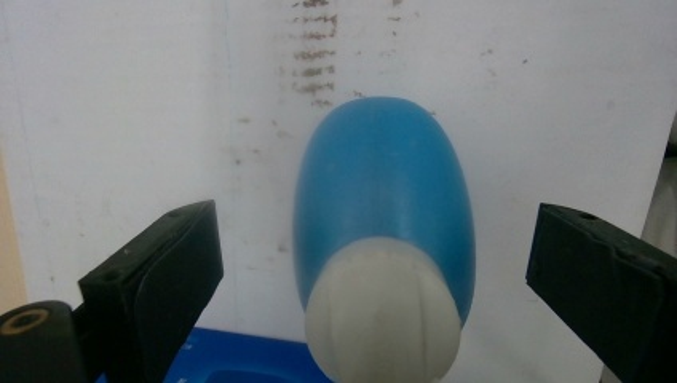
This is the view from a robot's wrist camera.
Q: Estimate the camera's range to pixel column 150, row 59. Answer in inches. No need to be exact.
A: Roughly 10 inches.
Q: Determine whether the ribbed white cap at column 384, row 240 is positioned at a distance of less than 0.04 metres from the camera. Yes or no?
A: No.
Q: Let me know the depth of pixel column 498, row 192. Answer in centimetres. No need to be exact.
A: Roughly 25 centimetres from the viewpoint.
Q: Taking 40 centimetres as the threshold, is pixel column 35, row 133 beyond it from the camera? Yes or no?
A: No.
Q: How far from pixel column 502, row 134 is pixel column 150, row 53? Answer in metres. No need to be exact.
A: Just about 0.26 metres.
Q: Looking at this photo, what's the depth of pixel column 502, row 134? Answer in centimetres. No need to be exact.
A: About 24 centimetres.
